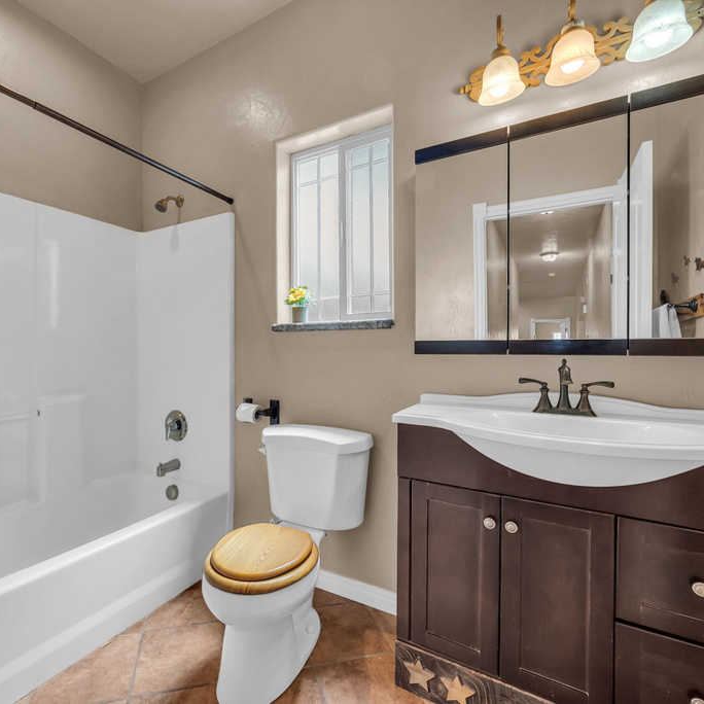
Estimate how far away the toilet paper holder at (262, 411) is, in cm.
197.4
